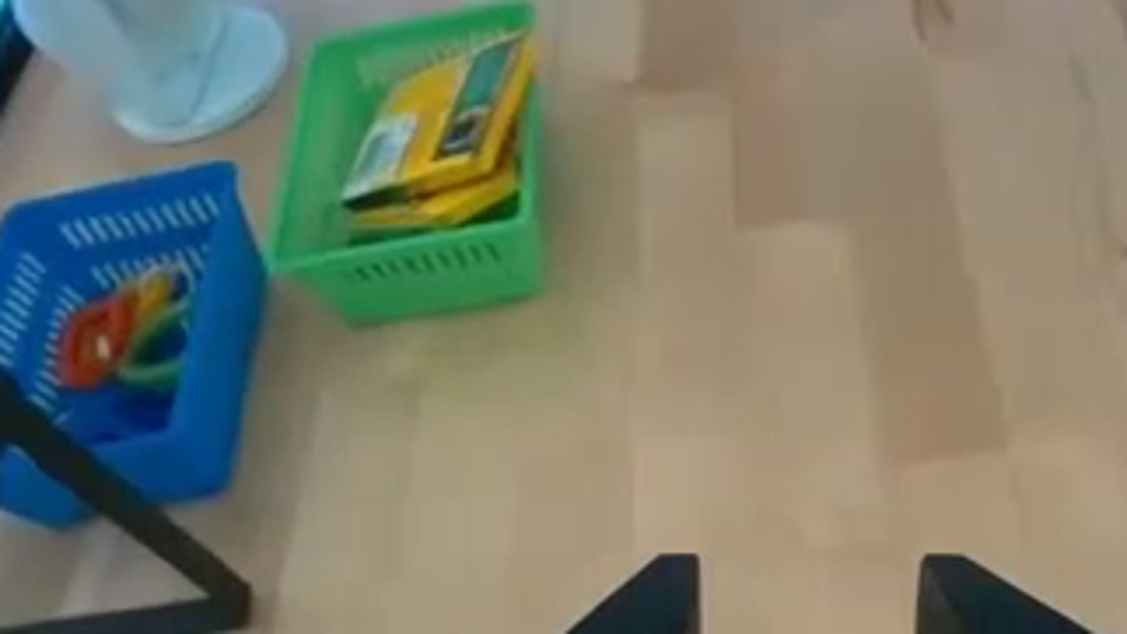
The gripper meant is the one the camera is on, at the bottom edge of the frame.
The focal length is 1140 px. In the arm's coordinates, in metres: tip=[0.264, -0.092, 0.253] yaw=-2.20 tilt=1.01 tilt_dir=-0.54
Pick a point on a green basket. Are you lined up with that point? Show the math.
Green basket: at (414, 159)
Spot straight below the gripper: below the picture
Offset right in the picture ≈ -0.168 m
Offset up in the picture ≈ 0.343 m
Picture right, in the arm's axes = (cos(yaw), sin(yaw)) = (cos(-2.20), sin(-2.20)) = (-0.589, -0.808)
Picture up, in the arm's axes = (-sin(yaw), cos(yaw)) = (0.808, -0.589)
Move = offset right · picture right + offset up · picture up = -0.168 · (-0.589, -0.808) + 0.343 · (0.808, -0.589) = (0.376, -0.066) m
Goal = tip + move = (0.264, -0.092) + (0.376, -0.066) = (0.640, -0.158) m
Length of the move = √(0.376² + (-0.066)²) = 0.382 m
Lined up (within 0.02 m)? 0.382 ≥ 0.02, so no
